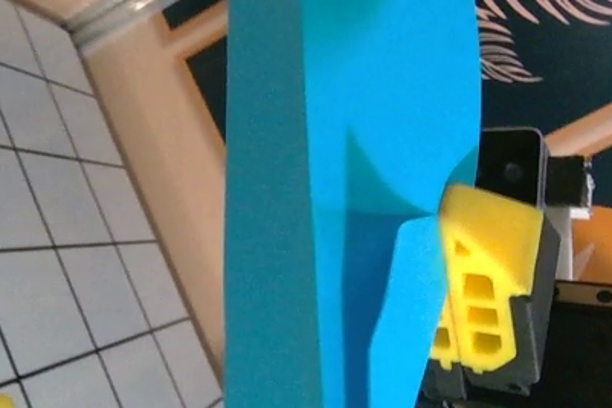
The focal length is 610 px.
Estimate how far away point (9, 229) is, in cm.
49.8
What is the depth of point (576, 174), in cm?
27.3
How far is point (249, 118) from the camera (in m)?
0.16
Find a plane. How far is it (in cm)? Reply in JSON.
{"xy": [339, 216], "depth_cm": 14.7}
